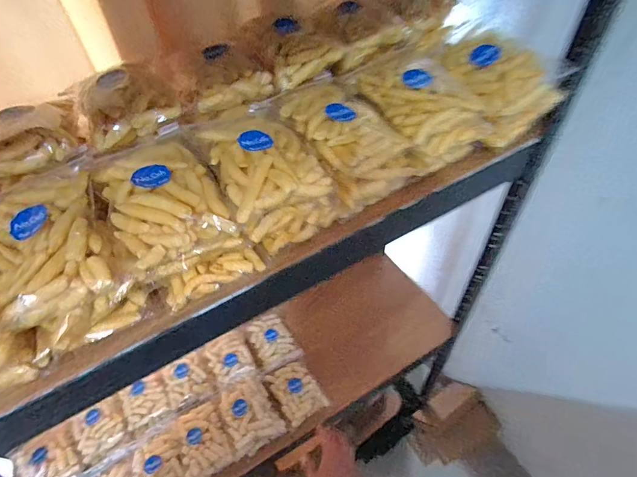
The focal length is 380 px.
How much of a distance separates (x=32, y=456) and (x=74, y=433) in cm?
6.8

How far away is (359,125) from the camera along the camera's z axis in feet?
1.120

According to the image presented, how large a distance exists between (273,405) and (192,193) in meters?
0.581

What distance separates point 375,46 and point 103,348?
15.00 inches

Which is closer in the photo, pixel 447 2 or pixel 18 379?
pixel 18 379

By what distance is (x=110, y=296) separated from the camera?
275 mm

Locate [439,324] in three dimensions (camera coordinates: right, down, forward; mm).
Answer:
(254, 182, 807)

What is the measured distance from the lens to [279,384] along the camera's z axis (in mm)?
763

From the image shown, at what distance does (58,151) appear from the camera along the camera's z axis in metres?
0.300

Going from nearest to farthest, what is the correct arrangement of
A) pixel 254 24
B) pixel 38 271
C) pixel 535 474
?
pixel 38 271 < pixel 254 24 < pixel 535 474

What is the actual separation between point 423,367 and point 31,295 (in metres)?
1.139

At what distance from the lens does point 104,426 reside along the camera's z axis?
2.301 ft

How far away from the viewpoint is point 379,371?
0.797 meters

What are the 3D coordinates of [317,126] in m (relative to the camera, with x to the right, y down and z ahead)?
(-0.001, -0.100, 0.338)

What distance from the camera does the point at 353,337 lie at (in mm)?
855

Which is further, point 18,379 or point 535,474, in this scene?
point 535,474

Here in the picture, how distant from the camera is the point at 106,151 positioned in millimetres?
320

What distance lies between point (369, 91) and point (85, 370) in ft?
1.167

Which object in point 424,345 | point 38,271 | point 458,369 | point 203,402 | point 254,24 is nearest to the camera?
point 38,271

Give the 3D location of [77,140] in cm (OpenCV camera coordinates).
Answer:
(-19.8, -8.0, 30.7)

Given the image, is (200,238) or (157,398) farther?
(157,398)

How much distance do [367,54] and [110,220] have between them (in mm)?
299

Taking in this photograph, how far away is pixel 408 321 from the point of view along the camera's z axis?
840 mm
